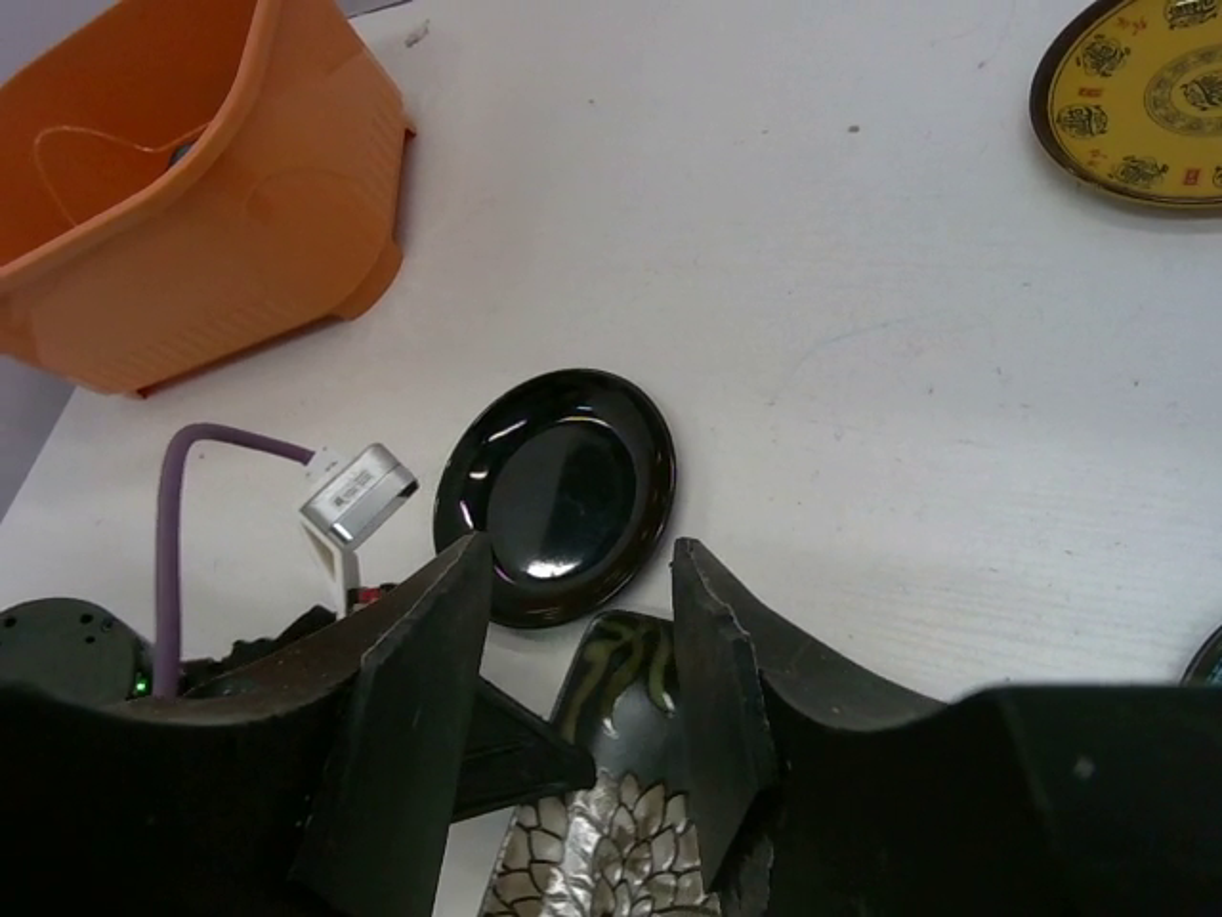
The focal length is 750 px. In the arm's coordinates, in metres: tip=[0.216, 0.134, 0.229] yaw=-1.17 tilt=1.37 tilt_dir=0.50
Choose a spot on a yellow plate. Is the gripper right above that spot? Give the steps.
Yellow plate: pixel (1127, 94)
Where the gripper would land: (816, 710)
Offset right in the picture ≈ 0.186 m
Offset up in the picture ≈ 0.275 m
Picture right, in the arm's axes = (cos(yaw), sin(yaw)) = (cos(-1.17), sin(-1.17)) = (0.390, -0.921)
Picture up, in the arm's axes = (-sin(yaw), cos(yaw)) = (0.921, 0.390)
Move = offset right * picture right + offset up * picture up = 0.186 * (0.390, -0.921) + 0.275 * (0.921, 0.390) = (0.326, -0.064) m
Target = tip + move = (0.216, 0.134) + (0.326, -0.064) = (0.542, 0.070) m
Length of the move = sqrt(0.326^2 + (-0.064)^2) = 0.332 m
Lined up (within 0.02 m)? 0.332 >= 0.02, so no
